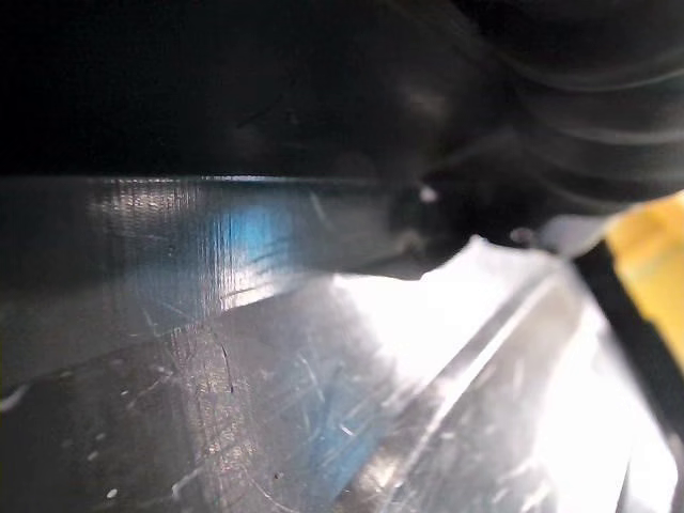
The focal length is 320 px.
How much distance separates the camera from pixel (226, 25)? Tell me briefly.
Estimated at 1.8 in.

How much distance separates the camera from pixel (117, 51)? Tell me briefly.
Estimated at 1.8 in.

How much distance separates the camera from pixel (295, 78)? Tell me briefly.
Estimated at 2.3 in.

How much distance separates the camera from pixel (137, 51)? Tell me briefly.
Estimated at 1.8 in.

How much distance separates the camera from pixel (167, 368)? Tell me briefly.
Estimated at 3.3 in.

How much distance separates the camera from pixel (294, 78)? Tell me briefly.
Estimated at 2.3 in.

